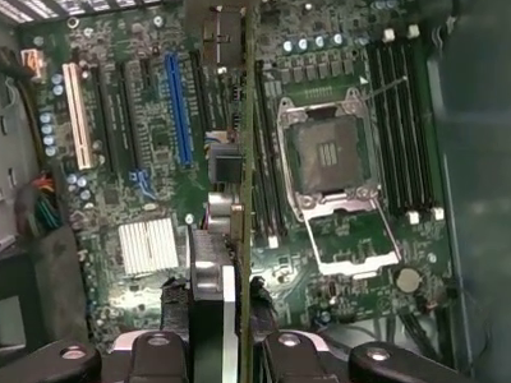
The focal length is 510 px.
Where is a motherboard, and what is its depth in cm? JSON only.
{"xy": [141, 119], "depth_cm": 41.6}
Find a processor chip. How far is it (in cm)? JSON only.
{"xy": [331, 169], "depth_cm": 41.4}
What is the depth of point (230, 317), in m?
0.13
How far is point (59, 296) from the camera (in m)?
0.34
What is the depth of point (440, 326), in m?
0.43
